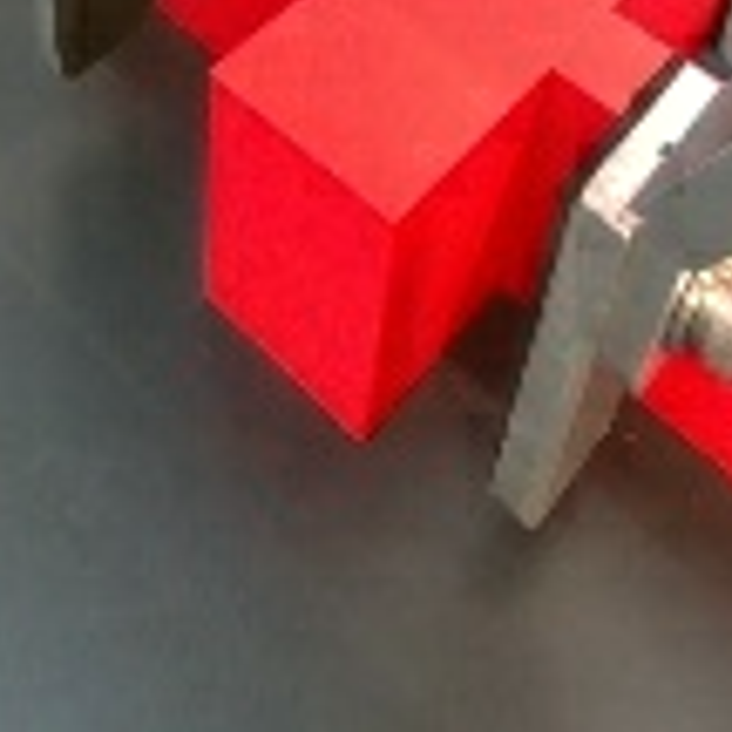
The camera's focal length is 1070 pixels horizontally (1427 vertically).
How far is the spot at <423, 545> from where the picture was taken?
About 13.8 cm.
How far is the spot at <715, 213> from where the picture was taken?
About 10.6 cm.
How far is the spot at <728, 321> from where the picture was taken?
About 11.9 cm.
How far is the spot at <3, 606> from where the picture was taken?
About 12.4 cm.
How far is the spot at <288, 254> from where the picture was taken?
About 13.8 cm.
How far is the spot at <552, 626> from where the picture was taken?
About 13.5 cm.
